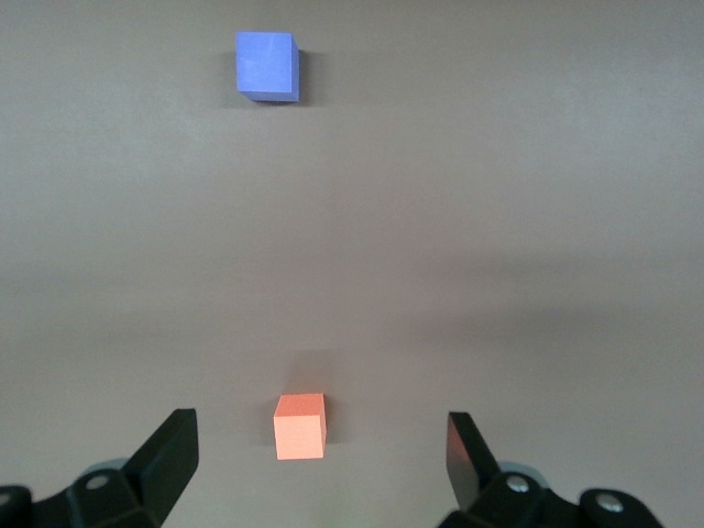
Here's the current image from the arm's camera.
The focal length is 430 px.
Q1. If the photo were rotated 90 degrees clockwise, which would be further left: the blue block at pixel (267, 55) or the orange block at pixel (299, 417)?
A1. the orange block

Q2. If horizontal pixel positions are counted from the image's right edge, is the blue block at pixel (267, 55)'s value smaller or larger than the gripper's?
A2. larger

